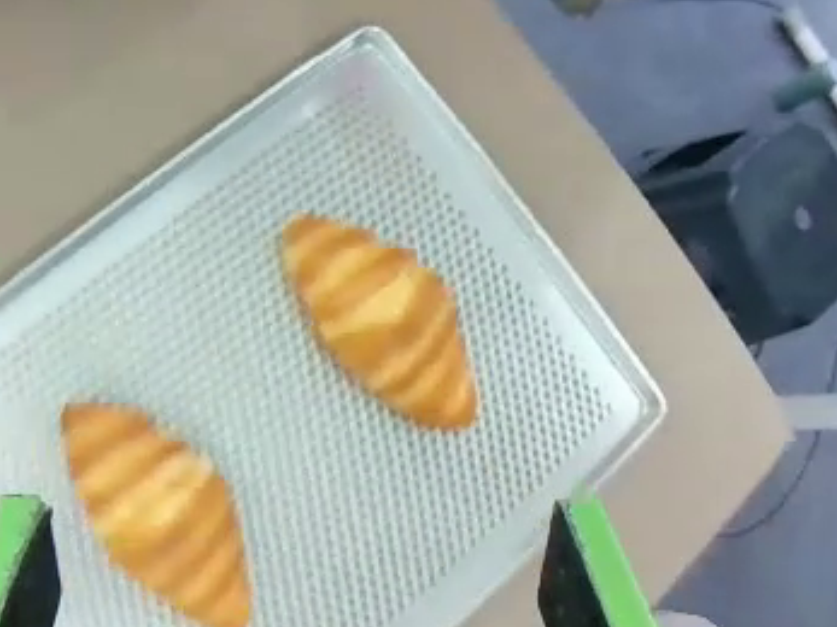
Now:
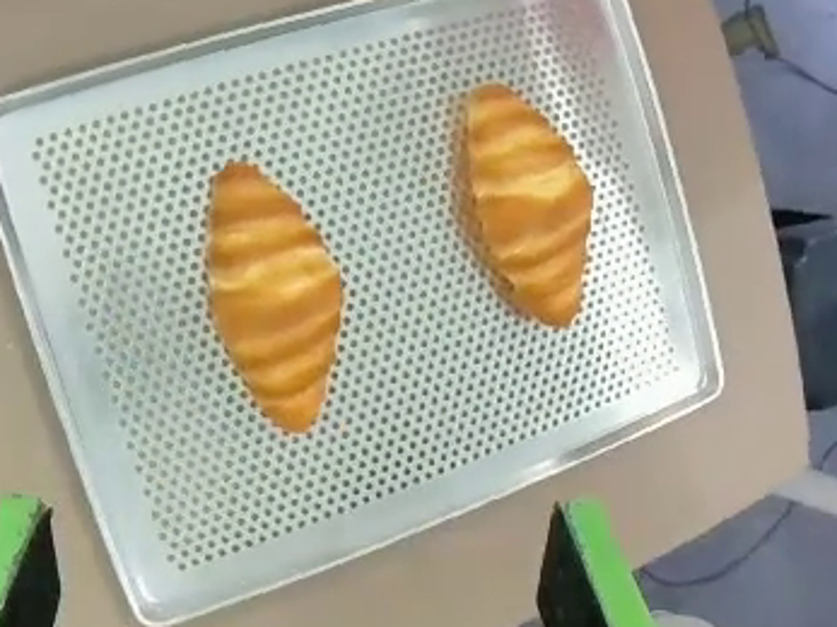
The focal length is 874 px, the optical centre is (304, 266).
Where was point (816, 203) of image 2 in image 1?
[732, 119]
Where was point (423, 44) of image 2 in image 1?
[218, 203]
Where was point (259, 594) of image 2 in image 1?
out of view
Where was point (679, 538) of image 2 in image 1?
[680, 564]
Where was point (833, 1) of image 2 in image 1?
out of view
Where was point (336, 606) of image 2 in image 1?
out of view
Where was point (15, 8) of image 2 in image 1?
out of view
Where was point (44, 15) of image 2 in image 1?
out of view
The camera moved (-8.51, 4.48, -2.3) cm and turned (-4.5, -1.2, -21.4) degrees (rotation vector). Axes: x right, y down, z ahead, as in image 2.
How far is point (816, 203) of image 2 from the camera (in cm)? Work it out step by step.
In image 1: (732, 119)
Lens distortion: too large to triangulate
Depth ≈ 163.3 cm
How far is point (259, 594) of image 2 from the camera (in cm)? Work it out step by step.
In image 1: out of view, so can't triangulate
Depth ≈ 47.8 cm
